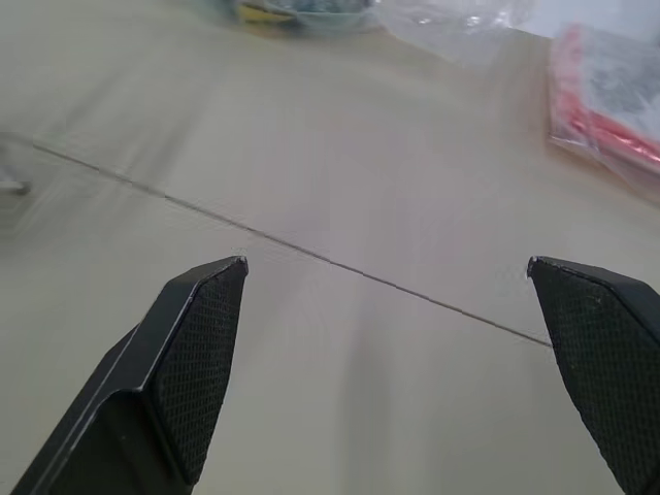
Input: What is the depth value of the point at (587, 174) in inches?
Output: around 12.6 inches
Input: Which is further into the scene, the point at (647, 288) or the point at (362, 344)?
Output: the point at (362, 344)
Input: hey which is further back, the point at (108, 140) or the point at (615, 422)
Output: the point at (108, 140)
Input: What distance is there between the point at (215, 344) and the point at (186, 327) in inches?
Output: around 0.5 inches
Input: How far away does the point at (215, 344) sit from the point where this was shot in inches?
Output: around 3.1 inches
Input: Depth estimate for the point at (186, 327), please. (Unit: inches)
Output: around 2.6 inches
